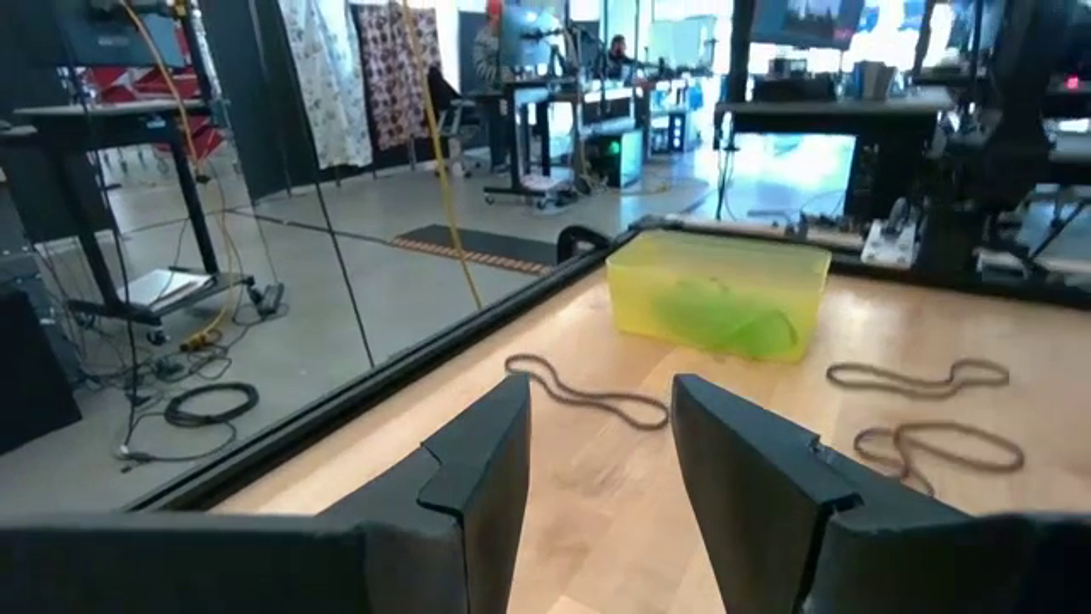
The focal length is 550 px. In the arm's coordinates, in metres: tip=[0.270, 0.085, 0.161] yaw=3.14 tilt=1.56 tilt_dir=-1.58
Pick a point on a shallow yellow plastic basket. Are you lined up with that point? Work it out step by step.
Shallow yellow plastic basket: at (710, 292)
Spot straight below the gripper: below the image
Offset right in the image: about 0.122 m
Offset up in the image: about 0.347 m
Image right, in the arm's axes = (cos(yaw), sin(yaw)) = (cos(3.14), sin(3.14)) = (-1.000, 0.002)
Image up, in the arm's axes = (-sin(yaw), cos(yaw)) = (-0.002, -1.000)
Move = offset right * image right + offset up * image up = 0.122 * (-1.000, 0.002) + 0.347 * (-0.002, -1.000) = (-0.123, -0.347) m
New position = tip + move = (0.270, 0.085) + (-0.123, -0.347) = (0.147, -0.262) m
Distance to move = sqrt((-0.123)^2 + (-0.347)^2) = 0.368 m
Lined up (within 0.02 m)? 0.368 >= 0.02, so no
